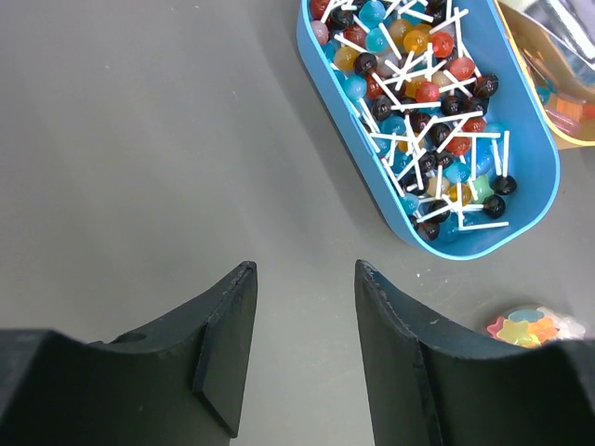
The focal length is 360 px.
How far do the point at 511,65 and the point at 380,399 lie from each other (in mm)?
203

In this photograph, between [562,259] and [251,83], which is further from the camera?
[562,259]

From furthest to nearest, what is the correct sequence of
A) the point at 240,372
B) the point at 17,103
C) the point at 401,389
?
the point at 17,103
the point at 240,372
the point at 401,389

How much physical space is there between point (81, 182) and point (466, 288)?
263mm

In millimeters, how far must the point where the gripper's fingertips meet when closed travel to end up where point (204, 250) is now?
103

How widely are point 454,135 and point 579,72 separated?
82mm

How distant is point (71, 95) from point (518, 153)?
0.278 metres

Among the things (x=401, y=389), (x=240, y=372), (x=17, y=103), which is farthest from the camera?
(x=17, y=103)

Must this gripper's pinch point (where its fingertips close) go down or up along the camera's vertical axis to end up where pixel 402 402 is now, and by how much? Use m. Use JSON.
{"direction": "down", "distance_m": 0.018}

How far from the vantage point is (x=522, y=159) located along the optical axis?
229 millimetres

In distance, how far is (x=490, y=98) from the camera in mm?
230

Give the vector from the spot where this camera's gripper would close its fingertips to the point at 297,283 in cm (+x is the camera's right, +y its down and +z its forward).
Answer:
(-0.4, 2.1, 9.1)

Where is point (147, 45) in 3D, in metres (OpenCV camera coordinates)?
(-0.094, -0.108, 0.217)

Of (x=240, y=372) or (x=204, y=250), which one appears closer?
(x=240, y=372)

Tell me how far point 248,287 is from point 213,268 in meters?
0.110

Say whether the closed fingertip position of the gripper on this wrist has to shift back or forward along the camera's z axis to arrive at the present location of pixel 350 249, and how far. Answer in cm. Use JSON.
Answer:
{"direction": "forward", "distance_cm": 9.4}

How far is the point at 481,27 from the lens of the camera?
21.1 cm

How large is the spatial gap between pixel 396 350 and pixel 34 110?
24.1cm

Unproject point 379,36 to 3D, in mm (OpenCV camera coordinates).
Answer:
(46, -110, 212)

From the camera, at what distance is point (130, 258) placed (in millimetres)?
224

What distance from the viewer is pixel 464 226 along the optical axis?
232 millimetres

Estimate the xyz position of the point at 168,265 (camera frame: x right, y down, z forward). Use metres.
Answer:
(-0.084, 0.026, 0.228)

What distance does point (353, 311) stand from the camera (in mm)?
247

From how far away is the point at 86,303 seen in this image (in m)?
0.223

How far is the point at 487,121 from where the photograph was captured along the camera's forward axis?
23.6 centimetres

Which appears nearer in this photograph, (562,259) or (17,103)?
(17,103)

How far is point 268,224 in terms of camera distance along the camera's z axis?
23.4cm
